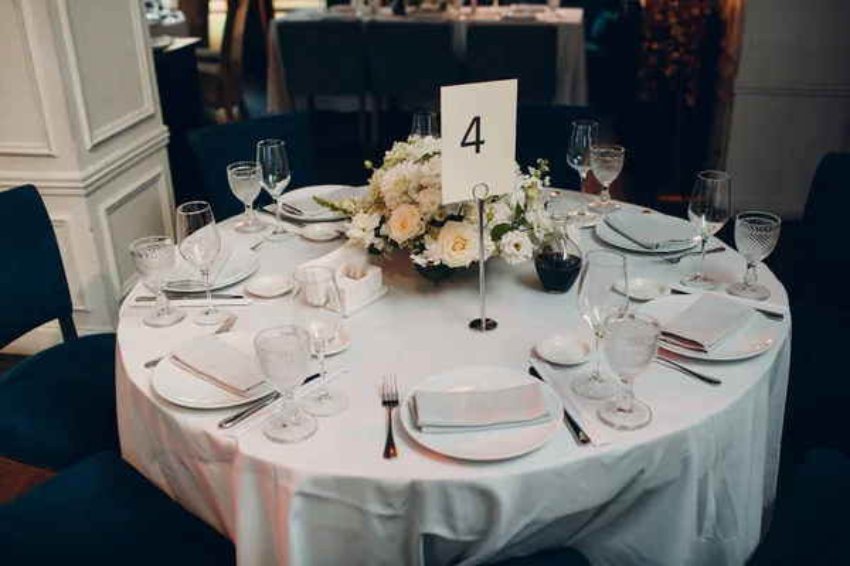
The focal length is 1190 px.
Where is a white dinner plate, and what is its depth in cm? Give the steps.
Location: (488, 437)
Edge pixels: (400, 412), (560, 422)
Span in the image = sqrt((560 - 400)^2 + (422 - 412)^2) = 160 px
True span ≈ 25.4 cm
Distance from the camera = focal length * true span / span in the image = 1190 * 25.4 / 160 = 188.9 cm
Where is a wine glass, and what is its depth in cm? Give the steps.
Location: (319, 330)
Edge pixels: (313, 268), (327, 415)
Span in the image = sqrt((327 - 313)^2 + (415 - 268)^2) = 148 px
True span ≈ 24.8 cm
Distance from the camera = focal length * true span / span in the image = 1190 * 24.8 / 148 = 199.4 cm
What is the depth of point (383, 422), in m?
1.940
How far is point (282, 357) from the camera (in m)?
1.841
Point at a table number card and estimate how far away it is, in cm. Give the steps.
Location: (478, 139)
Edge pixels: (471, 198), (485, 82)
Span in the image = sqrt((485 - 471)^2 + (198 - 82)^2) = 117 px
True span ≈ 20.4 cm
Distance from the camera = focal length * true span / span in the image = 1190 * 20.4 / 117 = 207.5 cm
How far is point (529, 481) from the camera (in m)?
1.847
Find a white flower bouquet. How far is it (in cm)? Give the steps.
Location: (438, 224)
Edge pixels: (316, 198), (551, 227)
Span in the image = sqrt((551 - 316)^2 + (227 - 198)^2) = 237 px
True span ≈ 45.2 cm
Distance from the camera = focal length * true span / span in the image = 1190 * 45.2 / 237 = 227.0 cm
